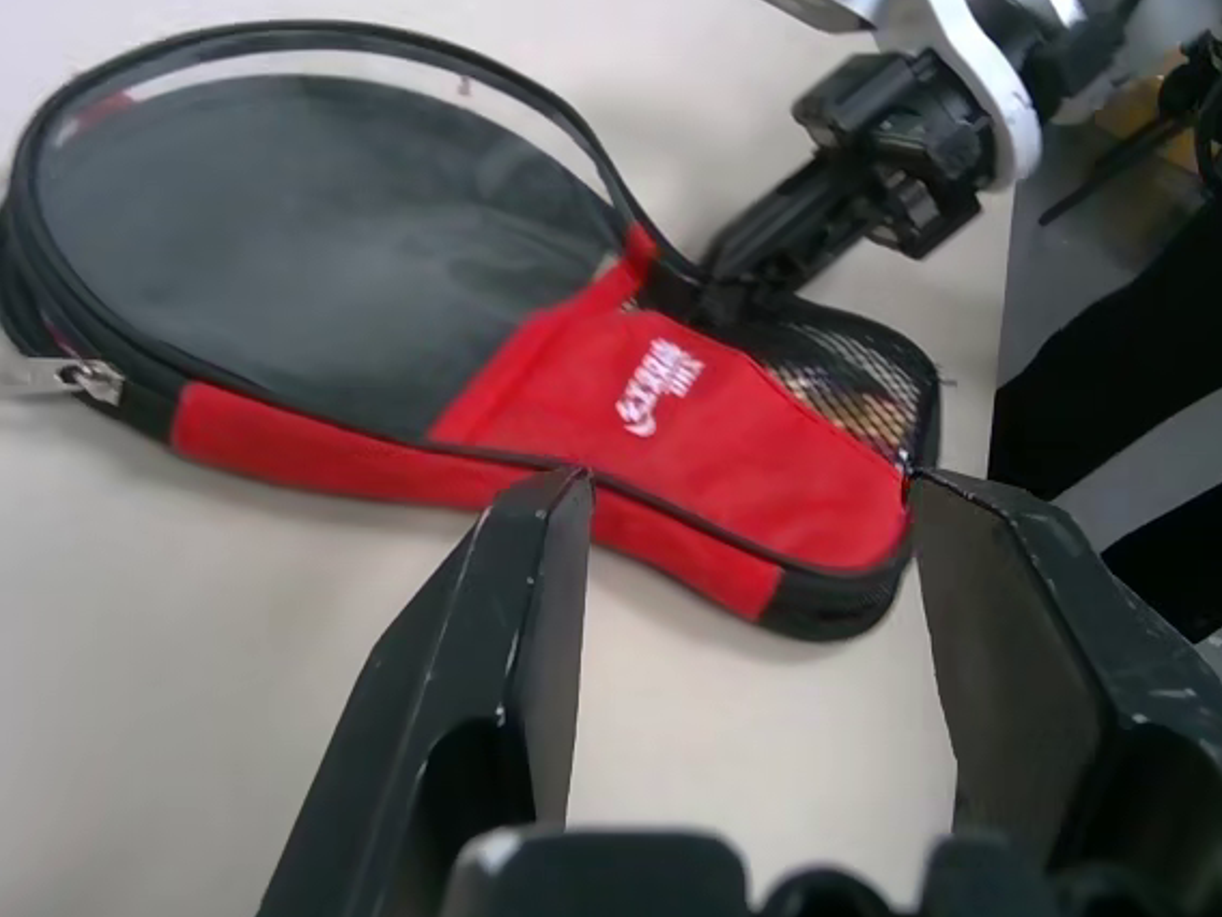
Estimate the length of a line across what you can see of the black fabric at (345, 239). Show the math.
True size ≈ 13.0 cm
Edges: (93, 121), (519, 322)
Size in the image = √((519 - 93)² + (322 - 121)²) = 471 px
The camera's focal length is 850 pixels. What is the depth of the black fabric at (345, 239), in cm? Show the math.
Depth = focal length × true size / size in the image = 850 × 13.0 / 471 = 23.5 cm
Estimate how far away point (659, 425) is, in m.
0.246
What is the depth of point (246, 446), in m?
0.199
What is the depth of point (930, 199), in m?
0.264
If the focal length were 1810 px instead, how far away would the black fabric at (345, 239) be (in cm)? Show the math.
Depth = focal length × true size / size in the image = 1810 × 13.0 / 471 = 50.0 cm
